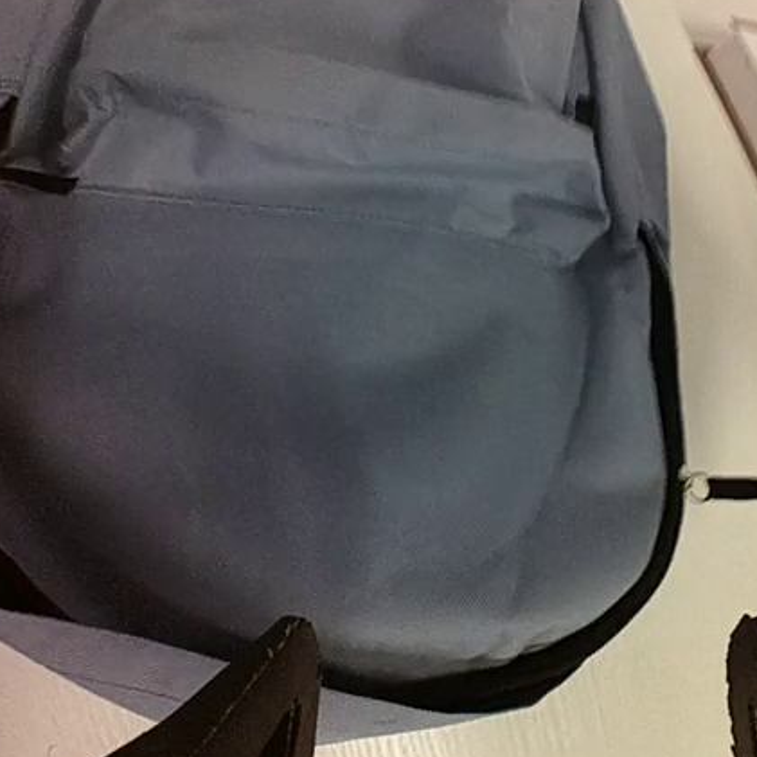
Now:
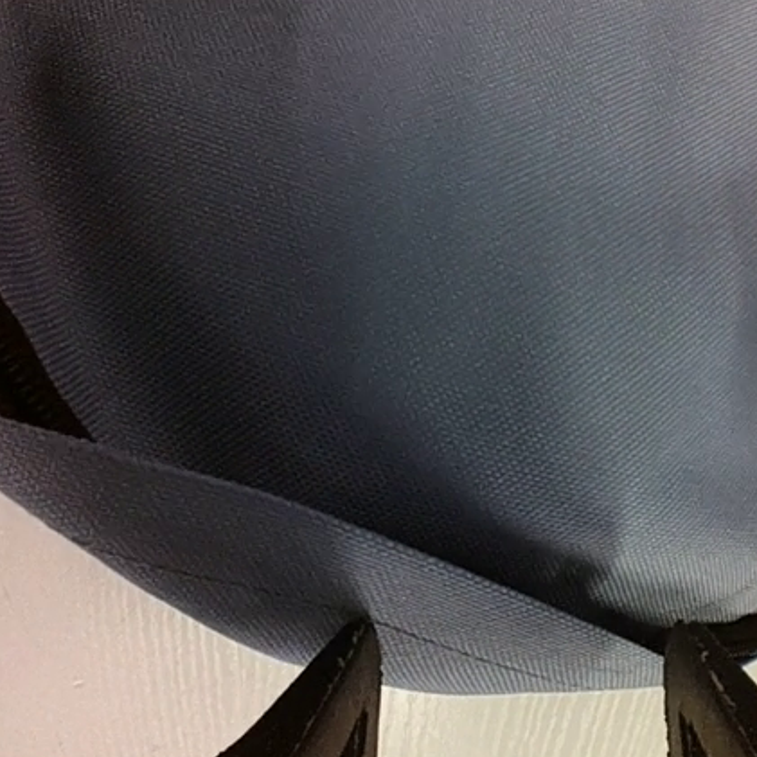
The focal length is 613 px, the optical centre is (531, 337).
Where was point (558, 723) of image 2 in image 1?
[507, 741]
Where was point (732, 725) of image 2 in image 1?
on the gripper
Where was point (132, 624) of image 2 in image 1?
out of view
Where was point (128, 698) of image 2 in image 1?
out of view
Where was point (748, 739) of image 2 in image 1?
on the gripper
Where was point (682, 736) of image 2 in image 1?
on the gripper
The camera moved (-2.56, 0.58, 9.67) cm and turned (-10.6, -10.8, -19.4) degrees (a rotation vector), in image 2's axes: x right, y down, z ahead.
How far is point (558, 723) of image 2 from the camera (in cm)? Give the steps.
Same point in image 1: (507, 741)
Lens distortion: too large to triangulate
Depth by eye ≈ 17.3 cm
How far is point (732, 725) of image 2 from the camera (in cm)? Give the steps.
Same point in image 1: it moves with the camera, so can't triangulate
Depth by eye ≈ 6.2 cm
